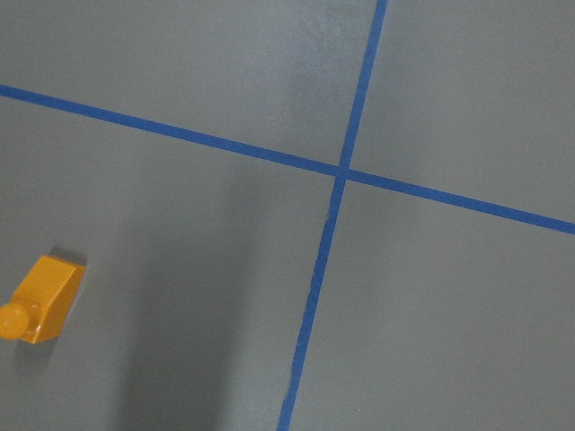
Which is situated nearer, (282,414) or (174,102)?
(282,414)

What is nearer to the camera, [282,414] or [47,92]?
[282,414]

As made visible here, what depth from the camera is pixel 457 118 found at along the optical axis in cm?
39.4

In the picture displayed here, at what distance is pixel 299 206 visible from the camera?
0.377 m

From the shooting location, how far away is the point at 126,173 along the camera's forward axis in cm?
37.4

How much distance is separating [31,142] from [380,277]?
0.337 m

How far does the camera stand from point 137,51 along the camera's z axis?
0.388m

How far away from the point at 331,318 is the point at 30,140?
1.031 feet

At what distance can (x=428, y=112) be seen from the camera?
0.393m

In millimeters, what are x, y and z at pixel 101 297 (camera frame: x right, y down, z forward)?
(-163, 72, 360)

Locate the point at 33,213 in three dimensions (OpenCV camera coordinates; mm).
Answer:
(-225, -1, 366)

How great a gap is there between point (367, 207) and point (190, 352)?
201mm

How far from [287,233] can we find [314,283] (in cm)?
5.1

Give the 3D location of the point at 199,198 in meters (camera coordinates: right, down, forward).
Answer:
(-0.081, -0.014, 0.374)

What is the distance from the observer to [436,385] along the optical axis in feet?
1.194

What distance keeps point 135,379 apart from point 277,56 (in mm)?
317

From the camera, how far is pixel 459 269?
1.237 feet

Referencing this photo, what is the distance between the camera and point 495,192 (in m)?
0.387

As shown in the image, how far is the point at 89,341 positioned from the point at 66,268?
6.7 centimetres

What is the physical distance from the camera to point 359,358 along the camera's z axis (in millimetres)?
364
